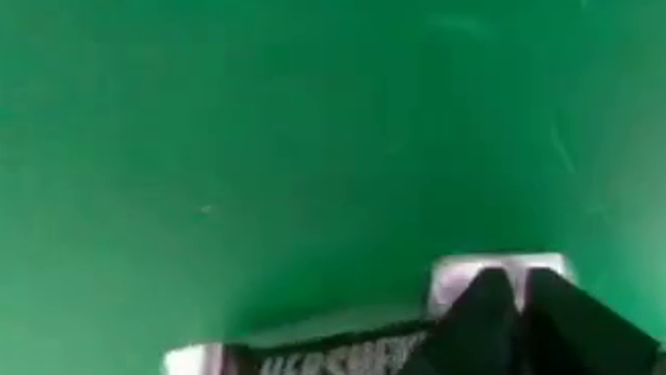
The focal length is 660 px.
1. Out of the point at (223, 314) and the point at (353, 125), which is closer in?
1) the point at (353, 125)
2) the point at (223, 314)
1
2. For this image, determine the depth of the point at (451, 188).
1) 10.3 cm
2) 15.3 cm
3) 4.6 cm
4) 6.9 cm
1
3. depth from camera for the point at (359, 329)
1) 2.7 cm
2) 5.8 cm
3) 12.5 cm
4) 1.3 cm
3
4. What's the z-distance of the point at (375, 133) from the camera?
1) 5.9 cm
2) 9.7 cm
2
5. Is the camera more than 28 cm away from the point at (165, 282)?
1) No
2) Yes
1
